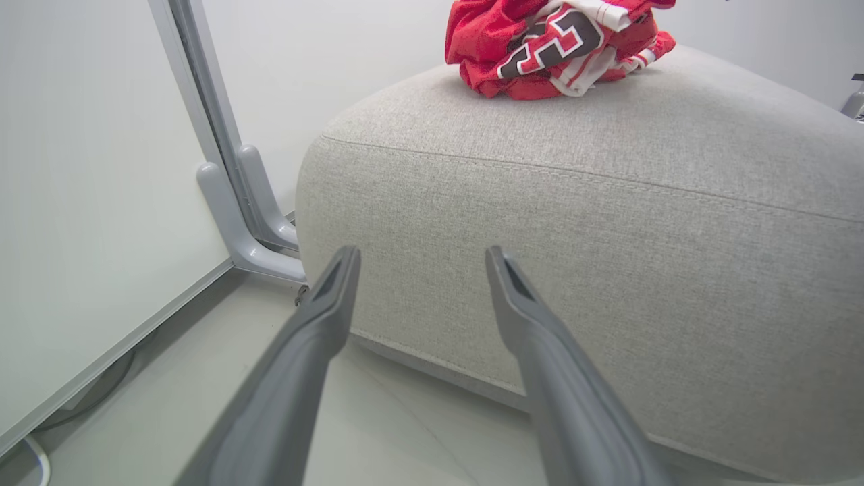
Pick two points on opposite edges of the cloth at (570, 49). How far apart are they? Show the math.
Real size ≈ 22.7 cm
Opposite edges: (445, 49), (671, 49)
Size in the image = 671 - 445 = 226 px
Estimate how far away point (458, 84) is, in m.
0.335
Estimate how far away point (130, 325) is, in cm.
42.5
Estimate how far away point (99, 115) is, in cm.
35.2
